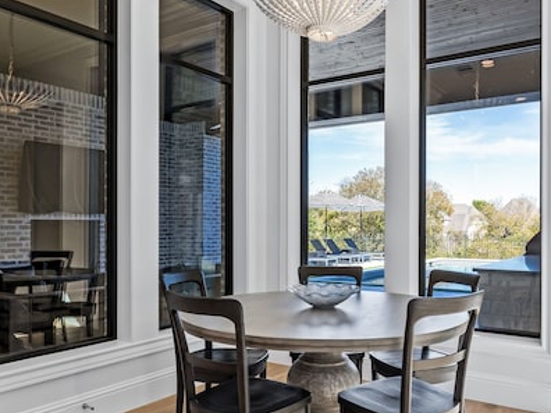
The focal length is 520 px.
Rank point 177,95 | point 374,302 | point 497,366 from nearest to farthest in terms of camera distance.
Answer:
point 374,302 → point 497,366 → point 177,95

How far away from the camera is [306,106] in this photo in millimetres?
4372

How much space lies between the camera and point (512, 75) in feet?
11.1

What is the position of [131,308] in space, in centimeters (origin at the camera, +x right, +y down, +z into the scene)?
(-89, 64, 334)

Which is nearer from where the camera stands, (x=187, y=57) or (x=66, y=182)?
(x=66, y=182)

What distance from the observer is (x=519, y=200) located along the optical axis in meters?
3.35

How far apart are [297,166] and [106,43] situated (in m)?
1.67

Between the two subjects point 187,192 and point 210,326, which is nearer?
point 210,326

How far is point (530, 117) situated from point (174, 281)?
8.26 ft

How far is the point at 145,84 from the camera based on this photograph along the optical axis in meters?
3.46

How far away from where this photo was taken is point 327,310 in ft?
7.83

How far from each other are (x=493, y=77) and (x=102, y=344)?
122 inches

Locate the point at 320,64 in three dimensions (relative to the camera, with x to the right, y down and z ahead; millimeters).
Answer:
(383, -1175, 4295)

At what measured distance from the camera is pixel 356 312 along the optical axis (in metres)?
2.34

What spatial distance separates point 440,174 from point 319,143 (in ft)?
3.63

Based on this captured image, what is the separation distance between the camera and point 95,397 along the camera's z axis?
3088 millimetres

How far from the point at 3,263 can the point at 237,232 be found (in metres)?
1.74

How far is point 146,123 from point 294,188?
1334 millimetres

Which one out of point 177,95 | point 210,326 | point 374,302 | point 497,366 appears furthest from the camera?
point 177,95

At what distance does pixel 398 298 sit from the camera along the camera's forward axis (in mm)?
2703

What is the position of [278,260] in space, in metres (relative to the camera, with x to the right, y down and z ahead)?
(0.04, 0.45, 4.24)

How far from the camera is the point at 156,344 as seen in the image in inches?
136
